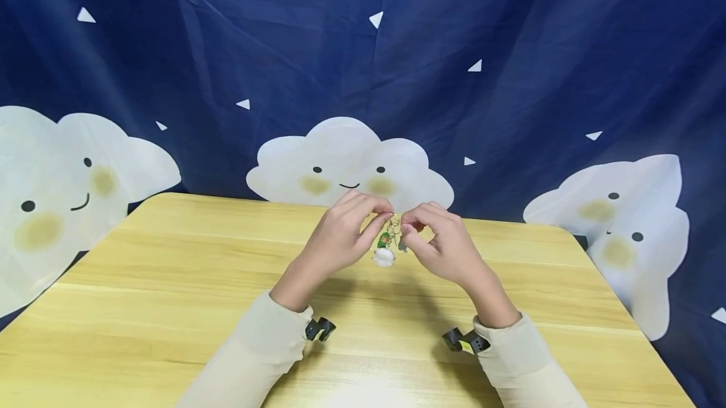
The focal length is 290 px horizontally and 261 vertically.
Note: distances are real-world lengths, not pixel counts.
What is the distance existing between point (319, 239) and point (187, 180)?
492 mm

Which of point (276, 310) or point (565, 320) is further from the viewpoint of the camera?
point (565, 320)

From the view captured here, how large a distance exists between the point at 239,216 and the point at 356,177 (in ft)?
0.93

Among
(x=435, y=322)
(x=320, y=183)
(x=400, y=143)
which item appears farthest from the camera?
(x=320, y=183)

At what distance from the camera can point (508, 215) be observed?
2.250 ft

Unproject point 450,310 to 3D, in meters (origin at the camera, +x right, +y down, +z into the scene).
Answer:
(0.151, 0.205, 0.504)

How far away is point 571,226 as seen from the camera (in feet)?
2.24

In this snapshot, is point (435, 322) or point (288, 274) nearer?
point (288, 274)

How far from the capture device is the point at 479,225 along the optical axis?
67.2cm

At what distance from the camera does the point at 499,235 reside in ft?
2.13

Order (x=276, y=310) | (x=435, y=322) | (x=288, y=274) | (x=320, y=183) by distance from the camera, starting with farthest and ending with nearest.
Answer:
(x=320, y=183), (x=435, y=322), (x=288, y=274), (x=276, y=310)

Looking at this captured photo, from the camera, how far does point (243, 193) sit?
676 millimetres

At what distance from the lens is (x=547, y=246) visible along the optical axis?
628mm

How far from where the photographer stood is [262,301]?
34.5cm

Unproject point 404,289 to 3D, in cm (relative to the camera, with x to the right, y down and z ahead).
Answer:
(7.5, 17.4, 53.3)

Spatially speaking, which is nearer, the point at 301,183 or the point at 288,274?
the point at 288,274

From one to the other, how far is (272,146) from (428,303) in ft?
1.41

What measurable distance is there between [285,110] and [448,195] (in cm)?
39.0

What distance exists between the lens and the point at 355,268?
1.878 ft

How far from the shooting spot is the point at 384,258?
0.44m

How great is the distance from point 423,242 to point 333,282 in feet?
0.82

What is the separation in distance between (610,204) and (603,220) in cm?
4.9

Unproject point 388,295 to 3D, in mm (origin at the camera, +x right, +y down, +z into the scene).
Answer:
(45, 180, 522)
